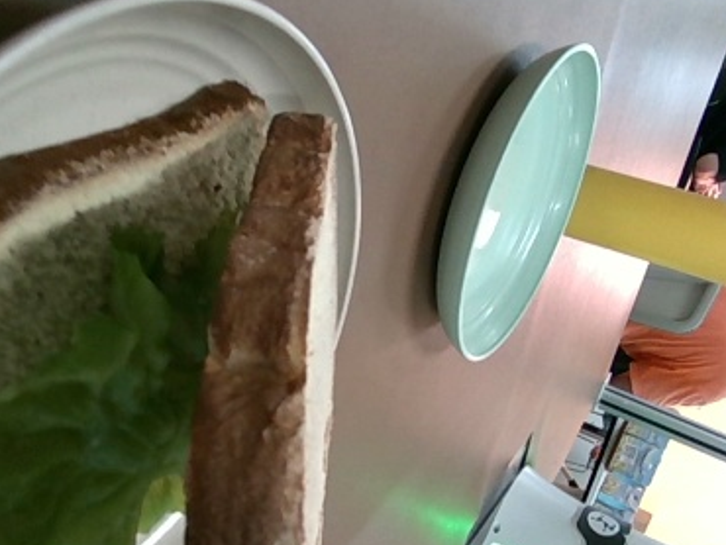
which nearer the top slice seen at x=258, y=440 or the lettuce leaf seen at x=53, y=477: top slice
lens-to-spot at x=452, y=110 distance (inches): 15.3
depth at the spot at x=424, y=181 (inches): 15.3
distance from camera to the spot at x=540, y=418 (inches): 39.6
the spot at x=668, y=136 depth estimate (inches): 42.3
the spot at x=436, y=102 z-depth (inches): 14.5
